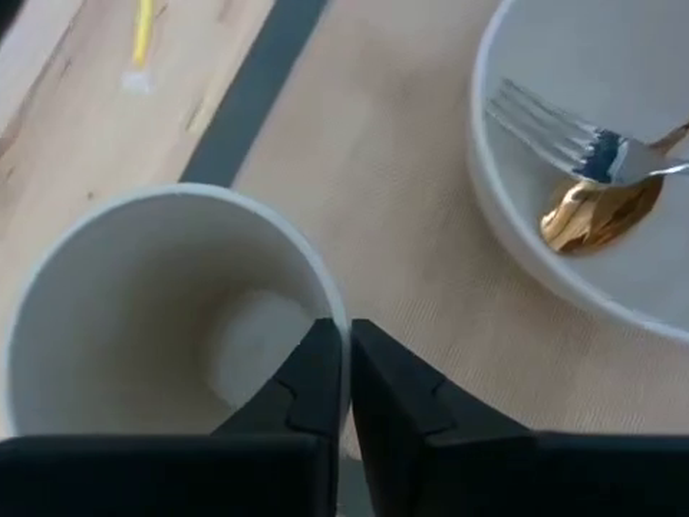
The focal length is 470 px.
Locate the white paper cup and estimate the distance from the camera (cm).
(150, 323), 14.8 cm
Depth to pixel (88, 42), please.
That's 24.4 cm.
Where in the image can you see the gold-headed spoon?
(594, 214)
The silver fork — depth?
Roughly 20.9 cm from the viewpoint.
Between pixel (323, 63) and pixel (658, 177), which is at greater depth?
Looks like pixel (323, 63).
